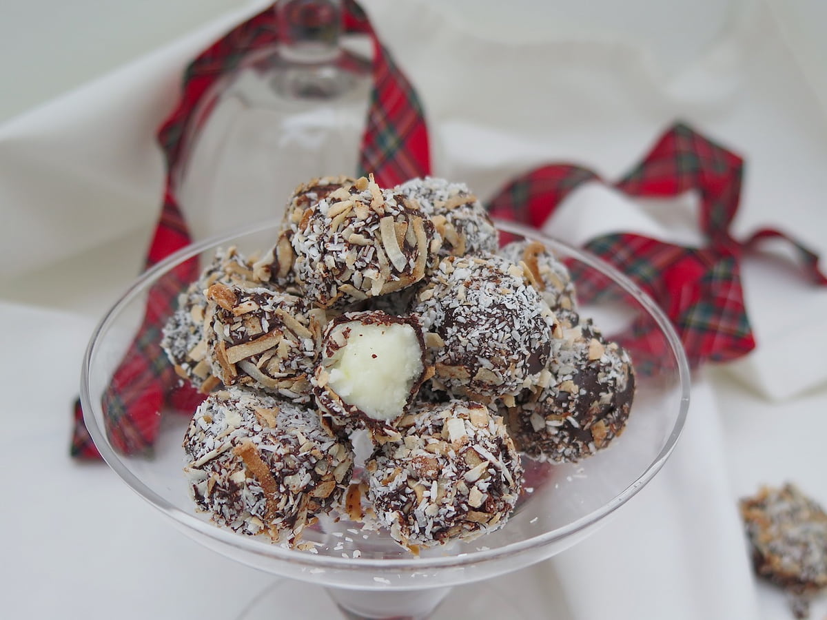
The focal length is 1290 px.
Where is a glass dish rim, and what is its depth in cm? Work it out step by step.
Pixel: (373, 561)
Edges: (88, 429), (679, 429)
Size in pixels = 679 - 88 = 591 px
True size ≈ 12.3 cm
Distance from the camera = focal length × true size / size in pixels = 1290 × 12.3 / 591 = 26.8 cm
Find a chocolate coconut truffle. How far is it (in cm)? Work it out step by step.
Pixel: (263, 463)
Edges: (189, 428), (339, 499)
Size in pixels = √((339 - 189)² + (499 - 428)²) = 166 px
True size ≈ 3.4 cm
Distance from the camera = focal length × true size / size in pixels = 1290 × 3.4 / 166 = 26.4 cm
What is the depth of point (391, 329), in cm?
27.3
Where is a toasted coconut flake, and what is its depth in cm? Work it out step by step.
Pixel: (392, 243)
Edges: (383, 218), (401, 270)
Size in pixels = √((401 - 383)² + (270 - 218)²) = 55 px
True size ≈ 1.2 cm
Distance from the camera = focal length × true size / size in pixels = 1290 × 1.2 / 55 = 28.1 cm
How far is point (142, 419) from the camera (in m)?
0.31
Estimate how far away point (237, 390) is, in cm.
28.1
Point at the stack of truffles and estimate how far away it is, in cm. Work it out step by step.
Pixel: (387, 368)
Edges: (185, 379), (625, 352)
Size in pixels = √((625 - 185)² + (379 - 352)²) = 441 px
True size ≈ 9.5 cm
Distance from the camera = focal length × true size / size in pixels = 1290 × 9.5 / 441 = 27.8 cm
